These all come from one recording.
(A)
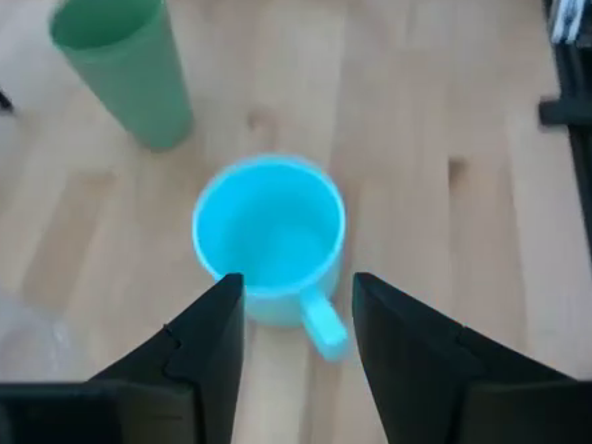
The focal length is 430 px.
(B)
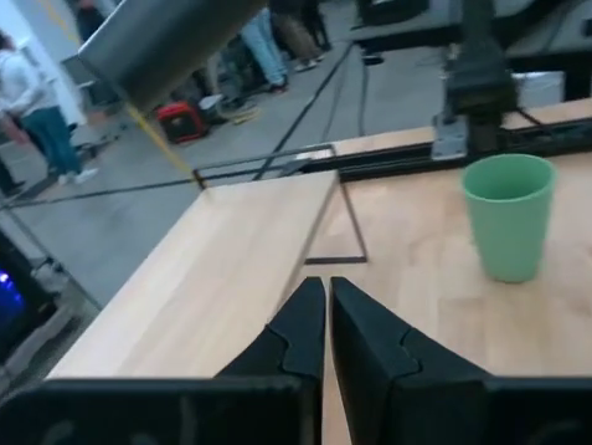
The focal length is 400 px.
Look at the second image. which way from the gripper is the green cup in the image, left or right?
right

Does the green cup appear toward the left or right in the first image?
left

